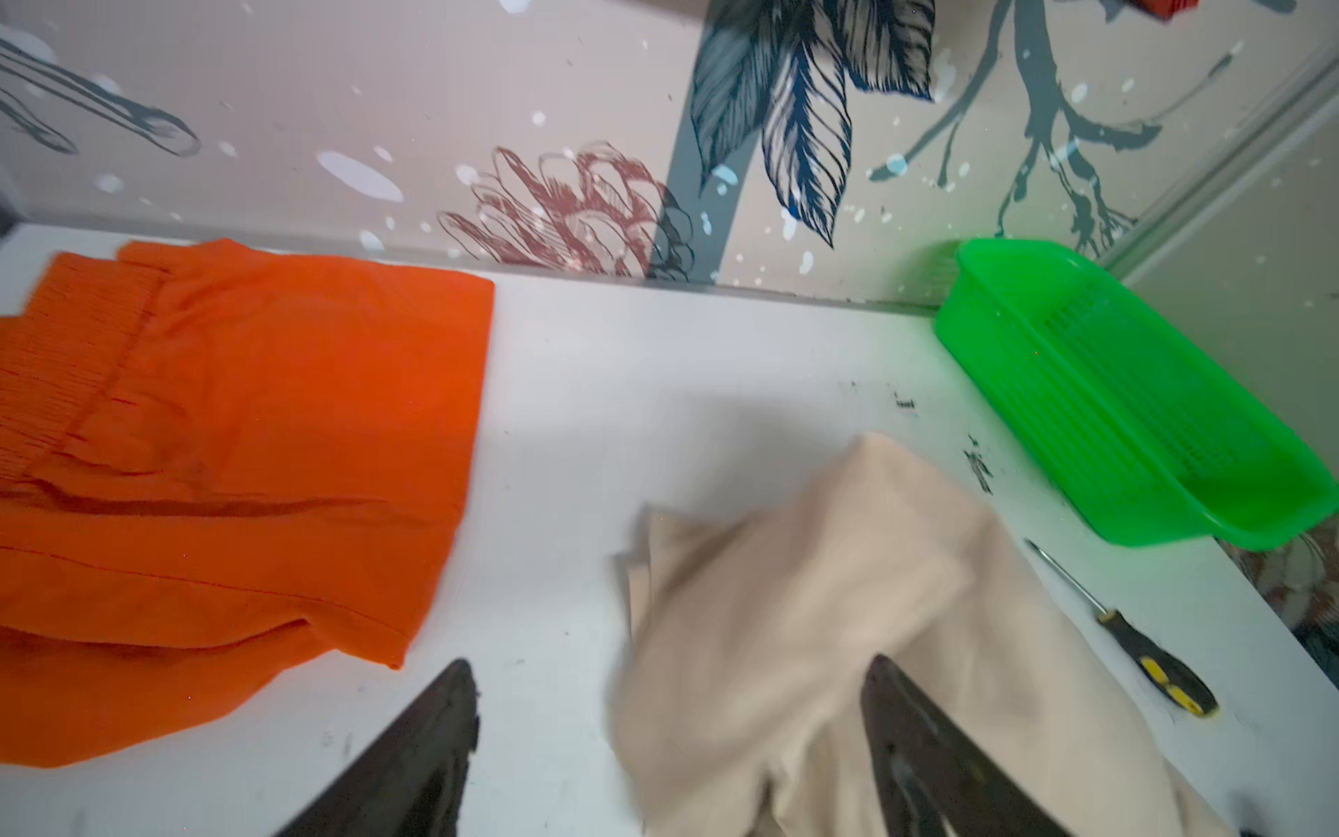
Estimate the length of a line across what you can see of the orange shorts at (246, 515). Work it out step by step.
Real span ≈ 28.7 cm
Opposite edges: (246, 248), (246, 698)
Span in the image = 698 - 248 = 450 px
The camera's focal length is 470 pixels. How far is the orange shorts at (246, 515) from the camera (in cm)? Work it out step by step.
Depth = focal length · real span / span in the image = 470 · 28.7 / 450 = 30.0 cm
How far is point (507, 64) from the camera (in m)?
0.384
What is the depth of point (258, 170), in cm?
40.2
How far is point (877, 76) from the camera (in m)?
0.445
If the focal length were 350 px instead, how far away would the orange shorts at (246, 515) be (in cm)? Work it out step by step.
Depth = focal length · real span / span in the image = 350 · 28.7 / 450 = 22.3 cm
